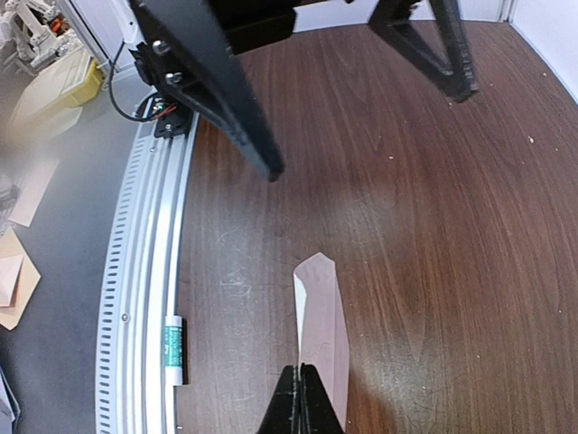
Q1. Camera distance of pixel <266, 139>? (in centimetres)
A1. It's about 8.6 centimetres away.

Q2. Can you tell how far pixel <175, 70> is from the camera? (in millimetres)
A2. Maybe 109 millimetres.

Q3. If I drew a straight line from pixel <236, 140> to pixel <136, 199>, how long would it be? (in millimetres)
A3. Just about 400 millimetres.

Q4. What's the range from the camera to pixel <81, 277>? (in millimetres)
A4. Looks like 387 millimetres.

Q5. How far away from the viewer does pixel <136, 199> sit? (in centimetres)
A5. 43.3 centimetres or so.

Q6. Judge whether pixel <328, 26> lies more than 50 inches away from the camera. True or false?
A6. False.

